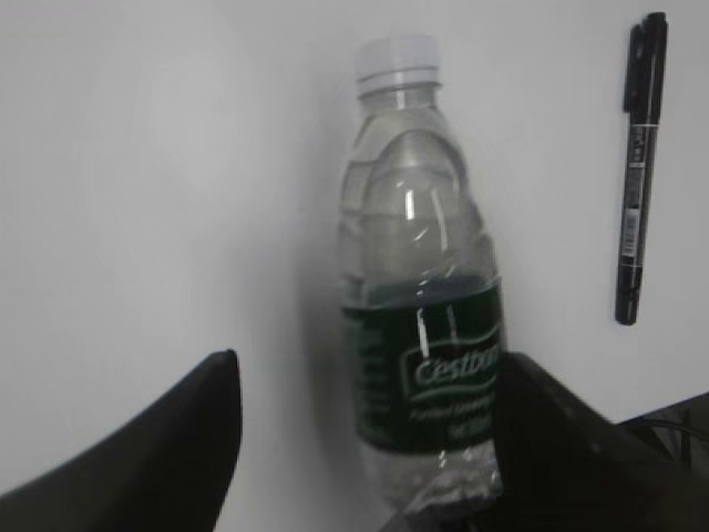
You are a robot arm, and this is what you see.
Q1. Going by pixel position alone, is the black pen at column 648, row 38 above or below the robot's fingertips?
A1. Above.

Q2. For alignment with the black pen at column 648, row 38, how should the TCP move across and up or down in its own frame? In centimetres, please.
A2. 12.4 centimetres right, 7.1 centimetres up.

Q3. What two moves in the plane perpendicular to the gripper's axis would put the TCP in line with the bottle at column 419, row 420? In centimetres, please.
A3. 2.0 centimetres right, 5.2 centimetres down.

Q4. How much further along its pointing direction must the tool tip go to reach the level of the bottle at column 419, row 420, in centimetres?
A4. 5.4 centimetres.

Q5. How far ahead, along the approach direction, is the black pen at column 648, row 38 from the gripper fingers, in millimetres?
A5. 154 millimetres.

